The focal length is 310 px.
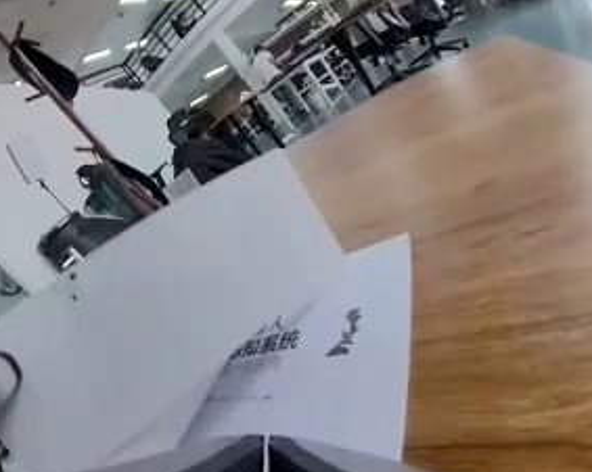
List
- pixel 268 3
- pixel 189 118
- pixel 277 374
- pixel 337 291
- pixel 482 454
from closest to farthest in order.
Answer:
pixel 482 454, pixel 277 374, pixel 337 291, pixel 189 118, pixel 268 3

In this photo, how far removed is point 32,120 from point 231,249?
4333 mm

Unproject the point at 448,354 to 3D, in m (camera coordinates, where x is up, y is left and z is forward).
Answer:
(-0.058, -0.078, 0.146)

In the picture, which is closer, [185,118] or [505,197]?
[505,197]

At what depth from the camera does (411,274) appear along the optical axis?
0.211 meters

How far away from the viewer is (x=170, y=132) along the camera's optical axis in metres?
3.491

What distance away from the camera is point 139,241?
0.174 metres

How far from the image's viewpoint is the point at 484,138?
0.305 meters

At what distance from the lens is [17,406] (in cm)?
11.0

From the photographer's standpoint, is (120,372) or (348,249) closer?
(120,372)

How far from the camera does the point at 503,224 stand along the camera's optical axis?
198 mm

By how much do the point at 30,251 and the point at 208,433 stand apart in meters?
3.403

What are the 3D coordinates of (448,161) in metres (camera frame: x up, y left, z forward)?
(0.078, -0.155, 0.311)

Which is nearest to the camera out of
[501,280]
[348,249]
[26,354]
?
[26,354]

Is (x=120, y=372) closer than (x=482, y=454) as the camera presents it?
No

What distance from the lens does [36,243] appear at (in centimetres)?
255.9

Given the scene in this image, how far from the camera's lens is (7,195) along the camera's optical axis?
8.094 ft

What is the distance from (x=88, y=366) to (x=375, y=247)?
222 millimetres

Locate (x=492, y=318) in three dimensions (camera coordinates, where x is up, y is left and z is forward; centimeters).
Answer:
(-4.0, -10.3, 14.8)

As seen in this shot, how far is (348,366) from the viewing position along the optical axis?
0.570ft

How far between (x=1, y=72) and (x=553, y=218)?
593.4 cm

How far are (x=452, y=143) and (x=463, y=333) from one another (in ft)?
0.853

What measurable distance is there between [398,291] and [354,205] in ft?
0.550
